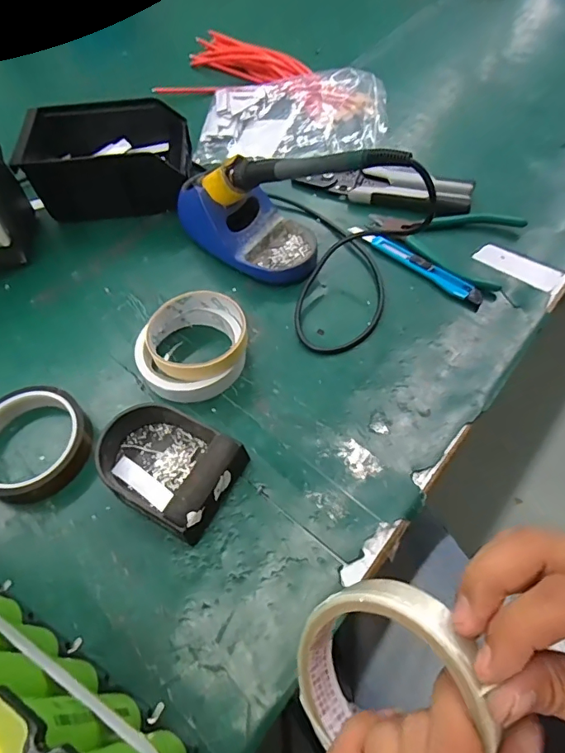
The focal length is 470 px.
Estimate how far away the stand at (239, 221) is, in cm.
46.6
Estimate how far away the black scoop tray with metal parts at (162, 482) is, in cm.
35.4
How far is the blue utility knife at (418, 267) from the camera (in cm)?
47.4
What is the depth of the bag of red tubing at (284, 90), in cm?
62.0
